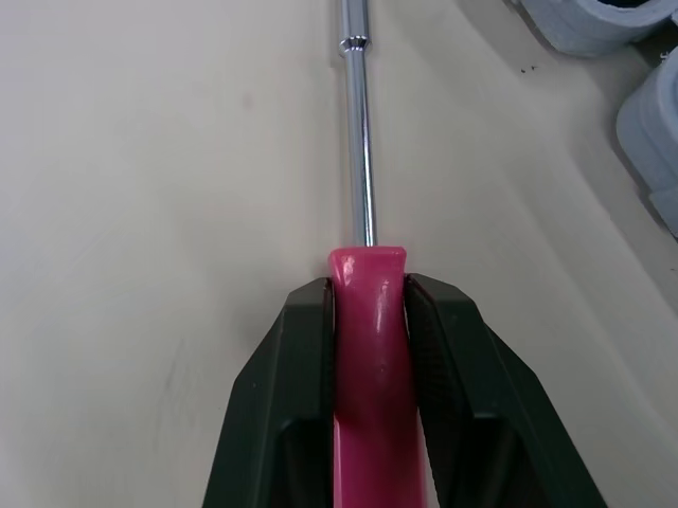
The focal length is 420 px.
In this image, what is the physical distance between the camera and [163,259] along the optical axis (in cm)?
10.2

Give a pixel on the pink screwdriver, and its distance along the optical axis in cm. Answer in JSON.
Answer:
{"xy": [369, 328], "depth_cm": 8.8}

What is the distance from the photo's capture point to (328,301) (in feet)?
0.28

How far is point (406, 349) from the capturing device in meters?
0.09

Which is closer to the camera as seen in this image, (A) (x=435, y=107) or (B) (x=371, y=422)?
(B) (x=371, y=422)

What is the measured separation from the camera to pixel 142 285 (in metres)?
0.10

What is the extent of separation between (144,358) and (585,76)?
0.13m

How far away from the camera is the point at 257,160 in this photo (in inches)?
4.14

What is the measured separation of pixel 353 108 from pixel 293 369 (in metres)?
0.07

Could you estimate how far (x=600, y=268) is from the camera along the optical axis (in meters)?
0.10

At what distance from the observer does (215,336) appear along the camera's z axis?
0.10 meters

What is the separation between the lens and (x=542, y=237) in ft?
0.34

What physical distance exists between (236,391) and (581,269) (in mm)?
87

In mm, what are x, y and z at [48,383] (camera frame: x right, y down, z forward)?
(-67, 30, 97)

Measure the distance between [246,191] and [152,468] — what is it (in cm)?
6.8

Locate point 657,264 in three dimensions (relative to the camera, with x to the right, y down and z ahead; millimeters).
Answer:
(80, 2, 101)

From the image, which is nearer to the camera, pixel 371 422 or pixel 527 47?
pixel 371 422
